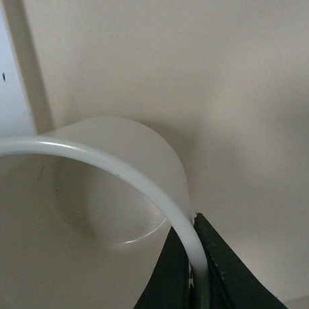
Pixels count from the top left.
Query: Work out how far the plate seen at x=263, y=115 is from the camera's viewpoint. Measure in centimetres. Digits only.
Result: 18.5
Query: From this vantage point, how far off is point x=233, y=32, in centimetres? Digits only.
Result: 17.4
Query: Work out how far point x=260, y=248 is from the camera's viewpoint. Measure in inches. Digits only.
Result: 8.0
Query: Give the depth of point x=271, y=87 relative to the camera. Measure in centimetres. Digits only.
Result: 18.3
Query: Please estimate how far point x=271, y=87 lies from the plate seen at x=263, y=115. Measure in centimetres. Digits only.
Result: 2.0
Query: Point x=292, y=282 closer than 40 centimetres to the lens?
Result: yes
